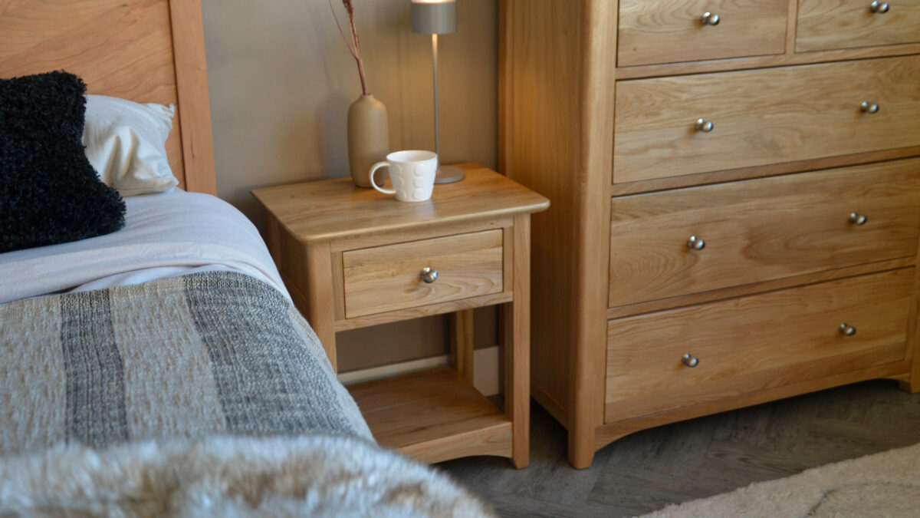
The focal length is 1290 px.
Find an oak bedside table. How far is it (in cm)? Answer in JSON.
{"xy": [418, 280], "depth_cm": 269.0}
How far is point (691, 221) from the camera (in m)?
2.84
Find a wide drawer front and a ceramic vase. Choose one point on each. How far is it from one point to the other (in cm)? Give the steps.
Wide drawer front: pixel (754, 343), depth ≈ 300.0 cm
Ceramic vase: pixel (366, 137), depth ≈ 280.4 cm
Difference across the image ≈ 99.9 cm
Depth difference = 300.0 - 280.4 = 19.6 cm
Straight-line distance = sqrt(difference across the image^2 + depth difference^2) = sqrt(99.9^2 + 19.6^2) = 101.8 cm
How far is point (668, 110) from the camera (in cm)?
273.4
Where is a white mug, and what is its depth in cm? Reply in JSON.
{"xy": [409, 174], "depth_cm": 270.7}
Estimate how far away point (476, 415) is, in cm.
294.2
